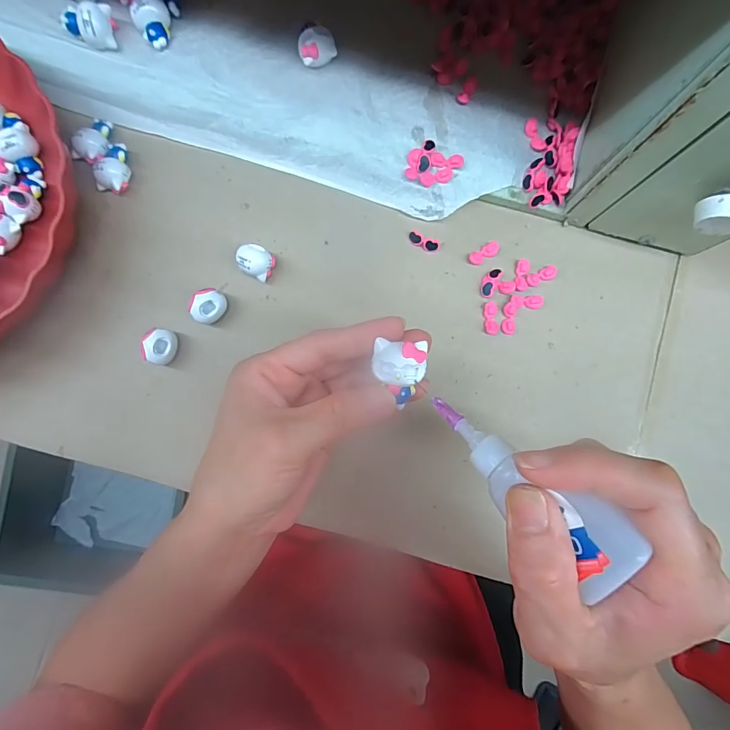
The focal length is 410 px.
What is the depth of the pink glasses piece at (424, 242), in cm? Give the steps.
Edge pixels: (408, 235), (438, 249)
Actual size ≈ 2.5 cm
Size in the image = √((438 − 408)² + (249 − 235)²) = 33 px
Depth = focal length × actual size ÷ size in the image = 410 × 2.5 ÷ 33 = 31.1 cm
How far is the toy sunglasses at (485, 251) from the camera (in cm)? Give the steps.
Edge pixels: (469, 262), (498, 244)
Actual size ≈ 2.6 cm
Size in the image = √((498 − 469)² + (262 − 244)²) = 34 px
Depth = focal length × actual size ÷ size in the image = 410 × 2.6 ÷ 34 = 31.4 cm
